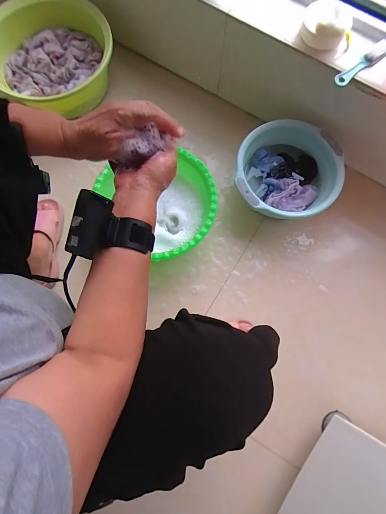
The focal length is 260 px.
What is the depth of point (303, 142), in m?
0.664
